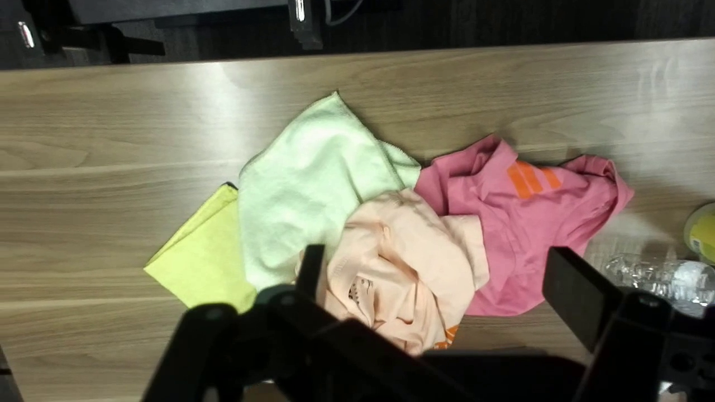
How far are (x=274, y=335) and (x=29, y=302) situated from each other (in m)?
0.58

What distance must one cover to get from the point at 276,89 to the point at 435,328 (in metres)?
0.33

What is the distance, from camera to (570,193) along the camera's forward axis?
47.0cm

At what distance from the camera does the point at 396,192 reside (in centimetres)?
44.4

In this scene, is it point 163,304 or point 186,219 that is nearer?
point 186,219

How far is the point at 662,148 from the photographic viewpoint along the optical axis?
479 millimetres

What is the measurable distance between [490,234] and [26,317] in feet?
1.94

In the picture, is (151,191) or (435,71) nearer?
(435,71)

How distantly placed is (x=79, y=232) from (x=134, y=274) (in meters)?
0.08

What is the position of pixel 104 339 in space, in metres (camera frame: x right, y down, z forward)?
(-0.337, 0.179, 0.542)

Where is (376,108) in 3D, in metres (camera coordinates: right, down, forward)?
(0.019, -0.106, 0.453)

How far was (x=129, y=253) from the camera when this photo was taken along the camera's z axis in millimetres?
502

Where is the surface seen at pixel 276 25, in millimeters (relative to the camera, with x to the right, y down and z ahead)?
(-233, -498, 1144)

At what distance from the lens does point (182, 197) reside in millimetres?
481

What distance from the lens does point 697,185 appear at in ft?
1.63

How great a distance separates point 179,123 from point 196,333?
1.329ft

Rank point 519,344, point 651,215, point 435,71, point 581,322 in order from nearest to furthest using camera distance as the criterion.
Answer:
1. point 581,322
2. point 435,71
3. point 651,215
4. point 519,344

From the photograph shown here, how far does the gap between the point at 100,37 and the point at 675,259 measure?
72.5cm

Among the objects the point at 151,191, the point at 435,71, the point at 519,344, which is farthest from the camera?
the point at 519,344

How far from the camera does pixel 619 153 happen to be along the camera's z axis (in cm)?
47.9

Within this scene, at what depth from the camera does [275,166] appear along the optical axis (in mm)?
468

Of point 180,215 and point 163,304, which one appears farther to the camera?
point 163,304

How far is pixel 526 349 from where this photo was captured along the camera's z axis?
0.57m
